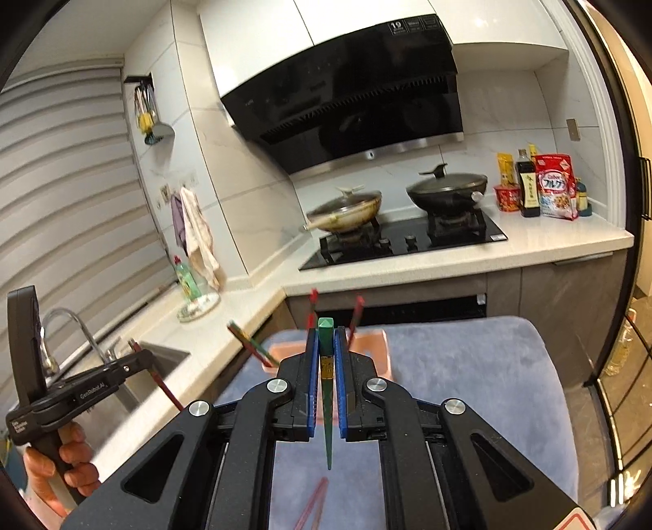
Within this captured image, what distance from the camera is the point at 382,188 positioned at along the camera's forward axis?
3.913ft

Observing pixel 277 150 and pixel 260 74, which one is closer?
pixel 260 74

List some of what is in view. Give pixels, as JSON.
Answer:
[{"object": "green chopstick", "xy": [326, 391]}]

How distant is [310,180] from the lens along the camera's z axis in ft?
4.243

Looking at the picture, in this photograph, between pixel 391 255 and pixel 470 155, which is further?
pixel 470 155

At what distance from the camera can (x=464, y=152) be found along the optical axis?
96.3cm

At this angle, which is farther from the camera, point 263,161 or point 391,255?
point 263,161

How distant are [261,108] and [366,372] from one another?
105.9cm

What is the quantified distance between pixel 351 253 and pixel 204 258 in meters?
0.580

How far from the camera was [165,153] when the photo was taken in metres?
0.820

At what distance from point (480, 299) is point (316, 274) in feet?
1.845

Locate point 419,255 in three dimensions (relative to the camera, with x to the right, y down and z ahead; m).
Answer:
(0.294, -0.059, 0.769)

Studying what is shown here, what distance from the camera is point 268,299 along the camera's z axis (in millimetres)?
824

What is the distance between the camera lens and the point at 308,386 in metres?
0.082

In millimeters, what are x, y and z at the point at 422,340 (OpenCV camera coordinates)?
(207, 144, 512)

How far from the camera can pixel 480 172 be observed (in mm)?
975

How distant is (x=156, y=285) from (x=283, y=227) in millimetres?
687

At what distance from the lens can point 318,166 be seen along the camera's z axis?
3.867 ft
